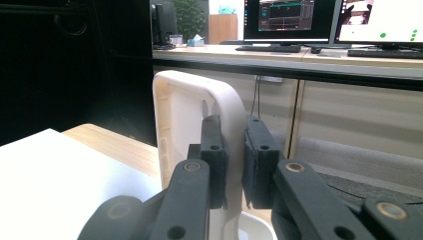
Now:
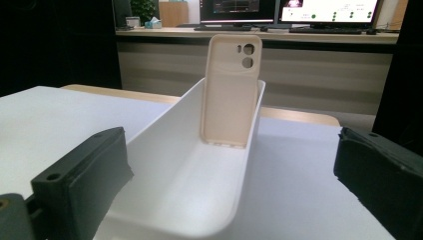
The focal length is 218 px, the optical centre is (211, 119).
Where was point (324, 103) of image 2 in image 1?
[392, 144]
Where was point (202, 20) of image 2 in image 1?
[245, 38]
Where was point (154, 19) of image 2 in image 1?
[196, 37]
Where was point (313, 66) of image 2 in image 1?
[378, 98]
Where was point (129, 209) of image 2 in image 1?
out of view
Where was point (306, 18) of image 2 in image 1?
[373, 37]
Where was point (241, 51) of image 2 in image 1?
hidden
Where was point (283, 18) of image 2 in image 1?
[342, 37]
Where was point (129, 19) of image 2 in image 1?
[172, 37]
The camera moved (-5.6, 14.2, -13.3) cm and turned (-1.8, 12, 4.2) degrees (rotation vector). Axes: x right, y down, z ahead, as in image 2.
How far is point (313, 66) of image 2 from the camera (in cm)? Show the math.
Same point in image 1: (378, 98)
Lens distortion: small
Corrected for the turn = (378, 98) rotated by (1.8, -12, -4.2) degrees = (313, 85)
Parallax in y = 85 − 66 = 19 px
Pixels from centre = 85 − 119 = -34 px
Depth = (focal length × move down − pixels from centre × move ahead) ÷ parallax = (218 × 14.2 − (-34) × (-13.3)) ÷ 19 = (3095.6 − 452.2) ÷ 19 = 2643.4 ÷ 19 = 139.1 cm
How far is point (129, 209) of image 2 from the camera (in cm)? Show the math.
Same point in image 1: out of view, so can't triangulate
Estimated depth ≈ 18.1 cm
